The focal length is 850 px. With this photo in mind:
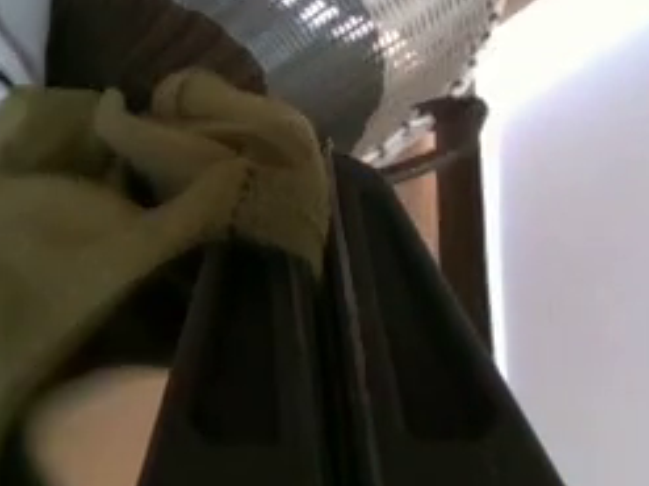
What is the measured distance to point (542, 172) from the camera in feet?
3.70

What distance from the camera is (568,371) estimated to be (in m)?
1.01

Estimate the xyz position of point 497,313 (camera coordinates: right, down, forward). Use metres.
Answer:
(0.220, 0.091, 1.134)

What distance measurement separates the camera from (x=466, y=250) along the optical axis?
1.20 meters

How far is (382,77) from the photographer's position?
2.746 ft

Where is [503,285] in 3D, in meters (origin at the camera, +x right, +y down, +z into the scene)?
(0.227, 0.054, 1.133)

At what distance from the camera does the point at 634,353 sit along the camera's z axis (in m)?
0.95

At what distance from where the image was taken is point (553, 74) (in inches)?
45.32

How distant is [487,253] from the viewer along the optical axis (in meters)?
1.17

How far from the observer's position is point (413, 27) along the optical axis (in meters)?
0.81

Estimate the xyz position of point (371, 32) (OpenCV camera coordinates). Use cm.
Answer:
(4.5, -20.1, 82.5)

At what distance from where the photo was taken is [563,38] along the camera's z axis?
3.761 feet
